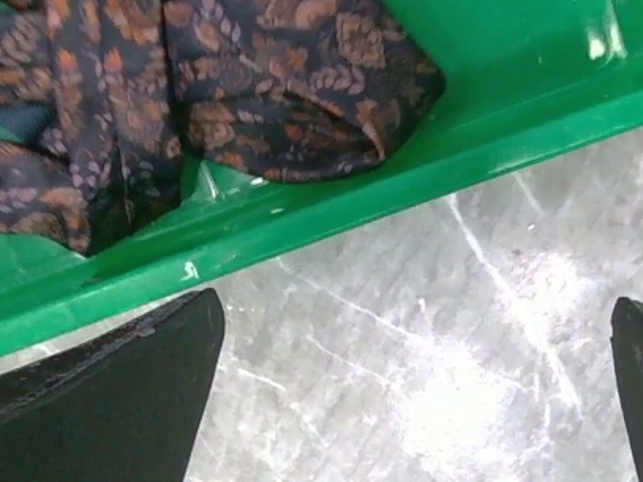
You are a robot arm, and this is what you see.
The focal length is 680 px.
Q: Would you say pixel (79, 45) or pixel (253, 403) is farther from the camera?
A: It's pixel (253, 403).
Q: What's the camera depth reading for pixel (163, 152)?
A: Depth: 24.6 centimetres.
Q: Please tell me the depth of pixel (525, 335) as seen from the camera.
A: Approximately 28.4 centimetres.
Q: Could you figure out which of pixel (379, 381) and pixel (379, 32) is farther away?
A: The more distant is pixel (379, 381).
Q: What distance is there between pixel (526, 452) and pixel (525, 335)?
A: Looks like 5.5 centimetres.
